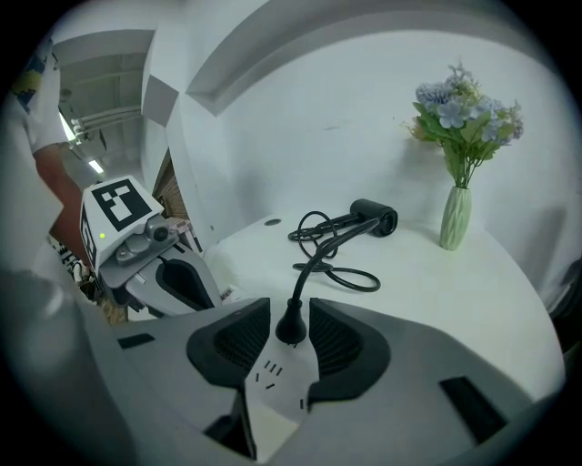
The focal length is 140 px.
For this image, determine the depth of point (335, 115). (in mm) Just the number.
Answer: 334
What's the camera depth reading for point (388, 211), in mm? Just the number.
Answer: 274
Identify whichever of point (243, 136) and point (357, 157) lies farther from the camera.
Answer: point (243, 136)
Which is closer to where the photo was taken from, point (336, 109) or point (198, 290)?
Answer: point (198, 290)
